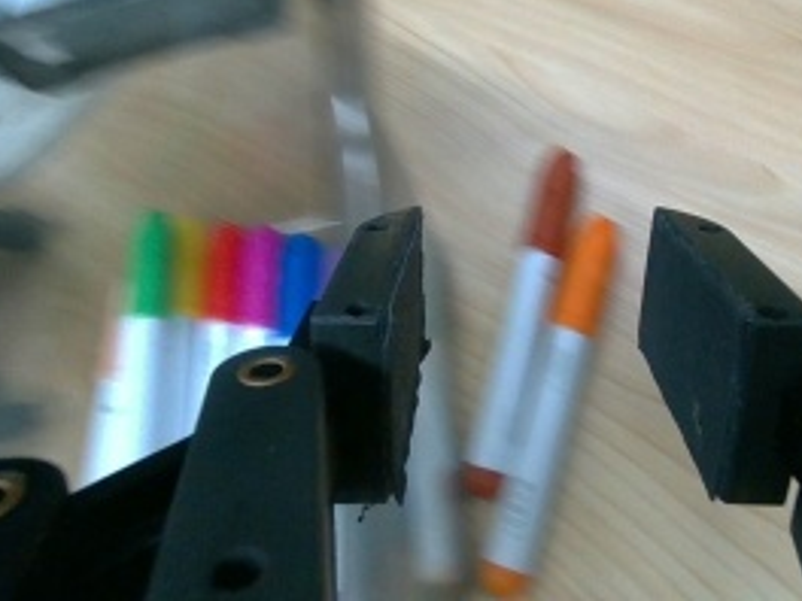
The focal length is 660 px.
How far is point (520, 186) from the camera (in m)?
0.281
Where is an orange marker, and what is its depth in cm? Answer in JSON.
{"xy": [496, 435], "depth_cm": 22.6}
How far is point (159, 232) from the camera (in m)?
0.281
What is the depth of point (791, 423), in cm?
7.7
